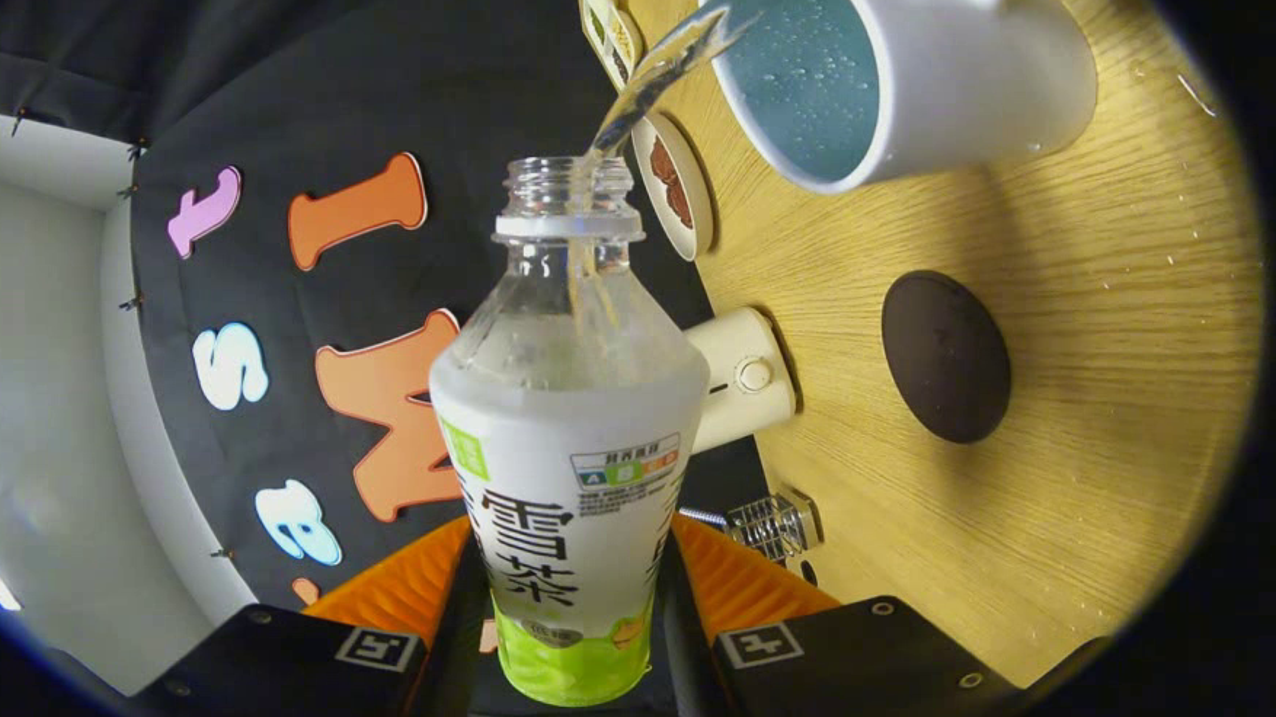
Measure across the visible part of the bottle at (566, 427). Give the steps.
True size ≈ 5.5 cm
Edges: (430, 398), (688, 453)
Apparent size = √((688 - 430)² + (453 - 398)²) = 264 px
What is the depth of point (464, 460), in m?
0.095
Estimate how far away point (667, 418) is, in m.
0.088
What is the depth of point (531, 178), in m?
0.092
